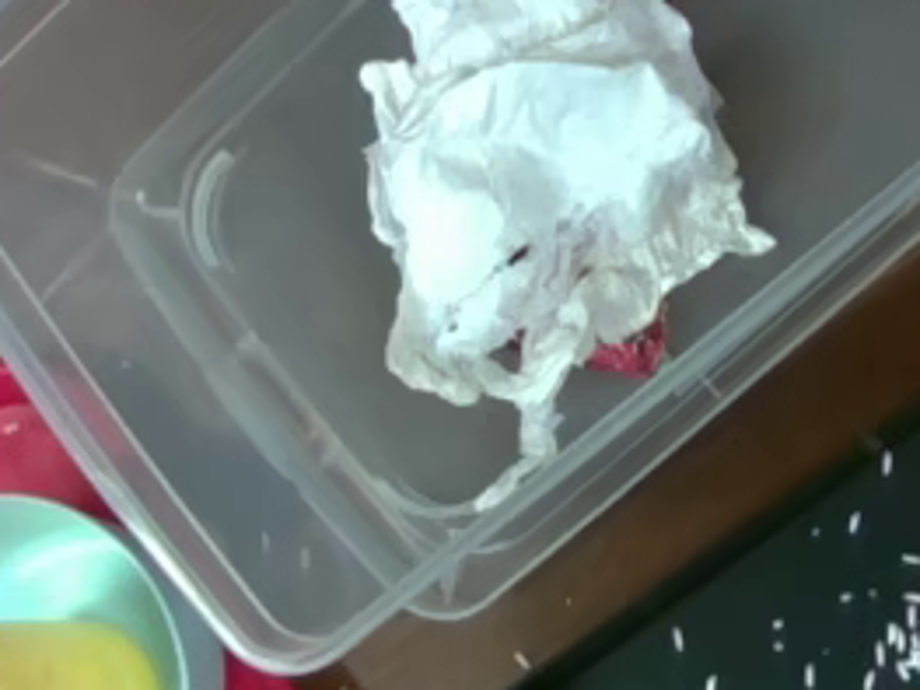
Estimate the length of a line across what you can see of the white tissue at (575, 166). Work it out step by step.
Physical size ≈ 9.9 cm
Opposite edges: (385, 241), (711, 114)
Size in the image = √((711 - 385)² + (241 - 114)²) = 350 px
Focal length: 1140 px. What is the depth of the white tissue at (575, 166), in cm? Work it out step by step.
Distance = focal length · physical size / size in the image = 1140 · 9.9 / 350 = 32.2 cm
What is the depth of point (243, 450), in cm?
33.5
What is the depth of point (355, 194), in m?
0.368
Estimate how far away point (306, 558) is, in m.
0.308
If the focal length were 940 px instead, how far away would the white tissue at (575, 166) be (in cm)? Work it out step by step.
Distance = focal length · physical size / size in the image = 940 · 9.9 / 350 = 26.6 cm
